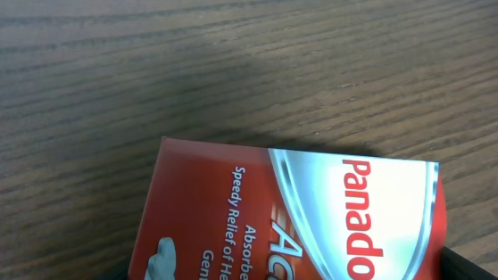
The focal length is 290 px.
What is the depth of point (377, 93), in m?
0.140
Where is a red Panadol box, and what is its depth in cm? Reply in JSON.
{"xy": [286, 232], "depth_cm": 7.8}
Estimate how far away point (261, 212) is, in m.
0.079
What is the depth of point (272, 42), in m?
0.147
